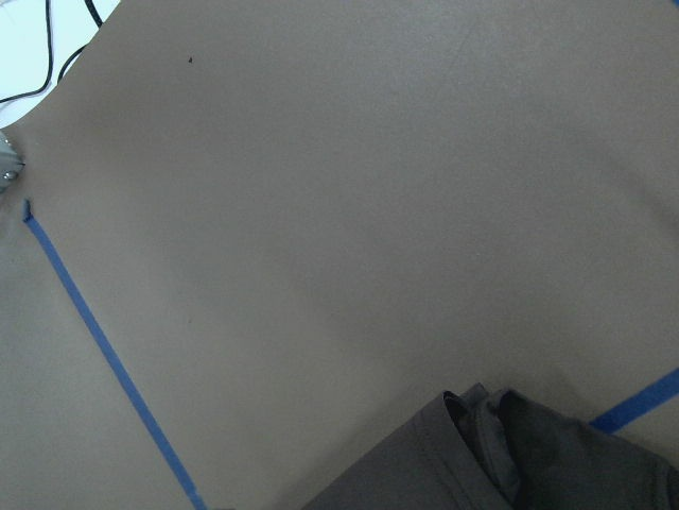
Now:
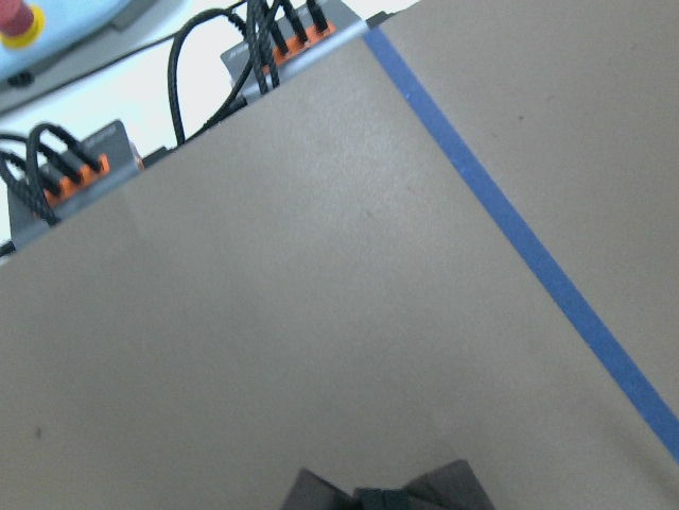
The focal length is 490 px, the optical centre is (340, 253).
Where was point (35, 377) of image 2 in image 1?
[181, 34]
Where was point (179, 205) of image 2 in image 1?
out of view
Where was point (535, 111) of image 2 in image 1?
out of view
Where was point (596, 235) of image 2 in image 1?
out of view
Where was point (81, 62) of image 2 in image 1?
out of view
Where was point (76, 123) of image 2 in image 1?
out of view
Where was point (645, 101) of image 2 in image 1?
out of view
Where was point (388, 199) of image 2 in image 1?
out of view
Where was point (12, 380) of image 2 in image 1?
[168, 41]
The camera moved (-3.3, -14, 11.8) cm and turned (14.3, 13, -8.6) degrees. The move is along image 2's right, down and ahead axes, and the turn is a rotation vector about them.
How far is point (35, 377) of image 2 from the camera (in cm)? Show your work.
In image 1: (181, 34)
Lens distortion: small
Corrected for the turn = (181, 34) rotated by (-14.3, -13, 8.6) degrees = (94, 126)
Shift in y = 126 - 377 = -251 px
Pixels from centre = 126 - 253 = -127 px
Depth = (focal length × move down - pixels from centre × move ahead) / shift = (490 × (-14) - (-127) × 11.8) / (-251) = (-6860 - (-1498.6)) / (-251) = -5361.4 / (-251) = 21.4 cm
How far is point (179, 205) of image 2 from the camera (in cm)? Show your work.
In image 1: out of view, so can't triangulate
Estimated depth ≈ 22.8 cm
